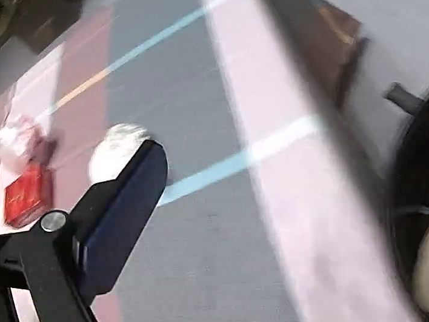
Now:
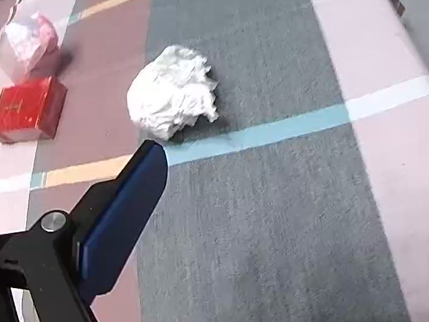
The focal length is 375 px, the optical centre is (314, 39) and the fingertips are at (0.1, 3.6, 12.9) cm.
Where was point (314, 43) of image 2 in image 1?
[225, 100]
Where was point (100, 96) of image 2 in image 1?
[80, 172]
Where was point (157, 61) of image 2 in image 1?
[109, 139]
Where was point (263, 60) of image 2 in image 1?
[189, 122]
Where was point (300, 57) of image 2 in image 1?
[216, 114]
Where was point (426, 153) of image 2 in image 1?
[308, 183]
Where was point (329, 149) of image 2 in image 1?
[238, 189]
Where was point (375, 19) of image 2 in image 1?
[269, 71]
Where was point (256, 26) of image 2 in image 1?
[183, 92]
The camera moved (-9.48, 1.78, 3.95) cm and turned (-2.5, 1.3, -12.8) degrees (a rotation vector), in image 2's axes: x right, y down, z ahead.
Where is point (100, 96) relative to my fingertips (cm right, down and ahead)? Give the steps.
Match in image 1: (80, 172)
Lens distortion: too large to triangulate
Depth ≈ 28.6 cm
Right of the camera ≈ -18.7 cm
Down from the camera ≈ 5.0 cm
Offset = (right, down, depth) - fingertips = (-18.7, 5.0, 28.6) - (0.1, 3.6, 12.9) = (-18.8, 1.4, 15.7) cm
Would closing now pinch that exact spot? no
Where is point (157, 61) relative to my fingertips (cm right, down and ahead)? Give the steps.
Match in image 1: (109, 139)
Lens distortion: too large to triangulate
Depth ≈ 25.1 cm
Right of the camera ≈ -11.2 cm
Down from the camera ≈ 1.6 cm
Offset = (right, down, depth) - fingertips = (-11.2, 1.6, 25.1) - (0.1, 3.6, 12.9) = (-11.3, -2.0, 12.2) cm
Would closing now pinch that exact spot? no
